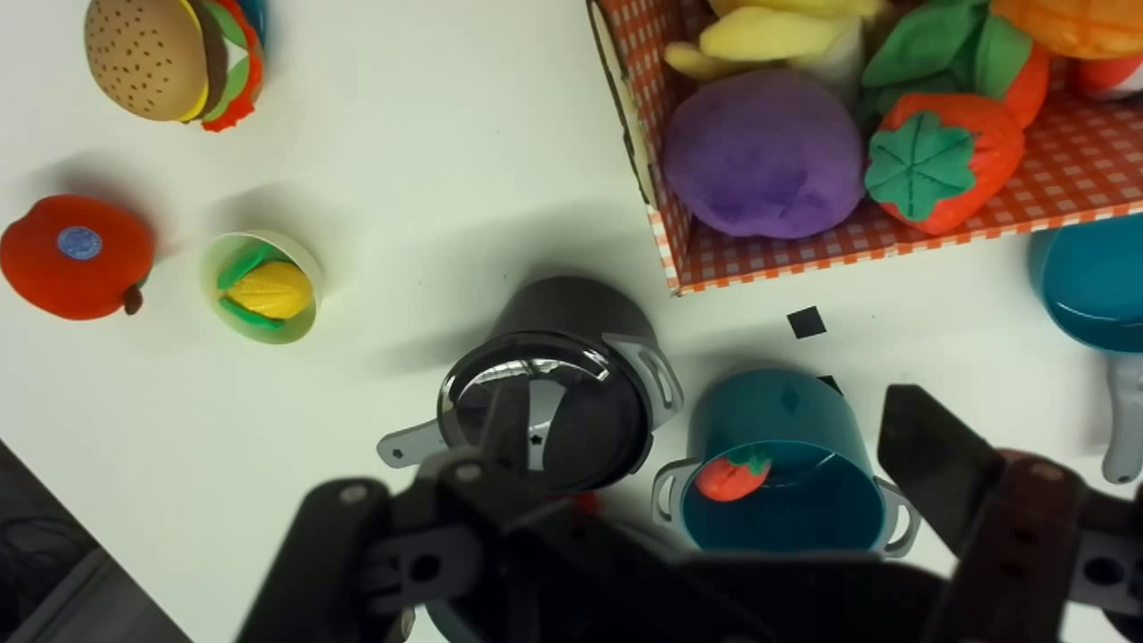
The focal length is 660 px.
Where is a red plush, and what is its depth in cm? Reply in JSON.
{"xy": [76, 267], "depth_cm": 40.1}
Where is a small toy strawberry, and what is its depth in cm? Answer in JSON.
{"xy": [732, 479], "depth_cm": 41.0}
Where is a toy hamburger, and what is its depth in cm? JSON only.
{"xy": [147, 59], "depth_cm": 31.3}
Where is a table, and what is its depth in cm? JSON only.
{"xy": [429, 162], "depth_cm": 39.2}
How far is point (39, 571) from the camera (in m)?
2.178
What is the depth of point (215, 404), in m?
0.531
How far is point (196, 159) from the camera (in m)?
0.416
